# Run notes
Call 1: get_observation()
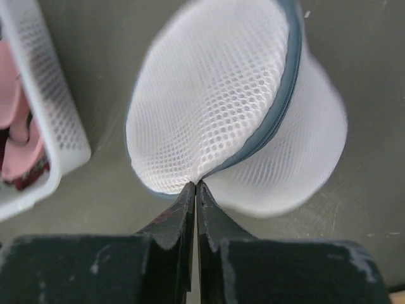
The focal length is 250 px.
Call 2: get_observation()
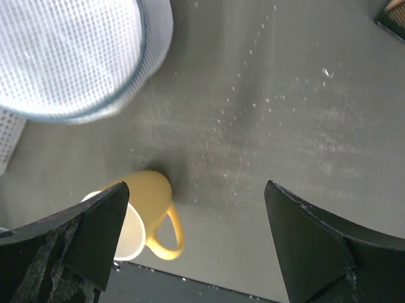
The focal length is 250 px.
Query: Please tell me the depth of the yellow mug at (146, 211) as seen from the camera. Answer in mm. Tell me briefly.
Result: 260 millimeters from the camera.
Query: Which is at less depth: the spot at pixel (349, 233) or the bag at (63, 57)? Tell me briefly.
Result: The spot at pixel (349, 233), it seems.
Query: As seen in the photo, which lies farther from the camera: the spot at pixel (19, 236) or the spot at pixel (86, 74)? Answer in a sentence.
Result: The spot at pixel (86, 74) is farther.
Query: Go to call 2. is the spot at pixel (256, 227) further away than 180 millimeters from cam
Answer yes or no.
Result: yes
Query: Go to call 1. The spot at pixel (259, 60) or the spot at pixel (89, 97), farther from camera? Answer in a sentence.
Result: The spot at pixel (89, 97), it's more distant.
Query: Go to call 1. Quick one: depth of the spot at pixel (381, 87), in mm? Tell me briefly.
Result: 269 millimeters.
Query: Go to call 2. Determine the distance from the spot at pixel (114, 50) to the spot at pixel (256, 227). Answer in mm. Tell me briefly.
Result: Roughly 268 millimeters in a straight line.
